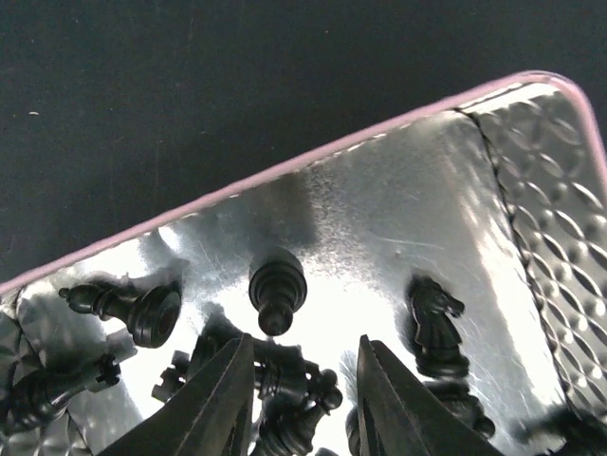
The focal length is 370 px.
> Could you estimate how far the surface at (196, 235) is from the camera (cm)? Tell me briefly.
12.6 centimetres.
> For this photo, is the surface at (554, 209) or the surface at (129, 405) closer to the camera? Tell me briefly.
the surface at (554, 209)
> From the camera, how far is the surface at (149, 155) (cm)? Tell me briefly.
12.4 centimetres, roughly.
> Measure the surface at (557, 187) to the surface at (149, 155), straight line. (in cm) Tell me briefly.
Around 12.3 centimetres.
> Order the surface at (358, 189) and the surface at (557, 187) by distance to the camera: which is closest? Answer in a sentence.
The surface at (557, 187) is in front.
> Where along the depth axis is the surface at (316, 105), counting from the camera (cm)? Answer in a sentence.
That's 12.5 centimetres.
